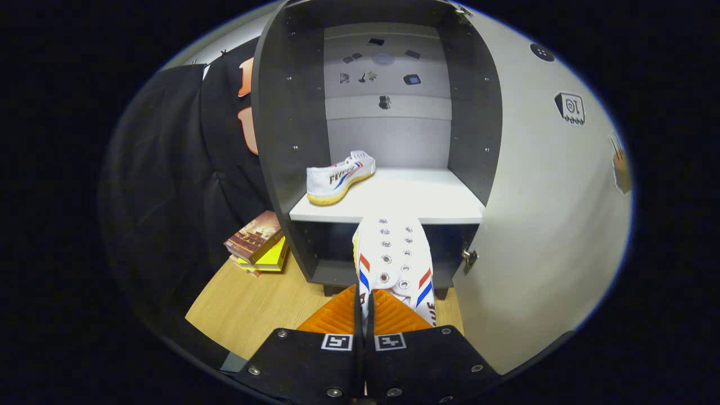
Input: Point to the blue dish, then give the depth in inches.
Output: Can't see any blue dish
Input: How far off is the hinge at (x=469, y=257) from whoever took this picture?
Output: 11.3 in
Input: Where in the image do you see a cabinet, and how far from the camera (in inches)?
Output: (x=282, y=129), 9.9 in
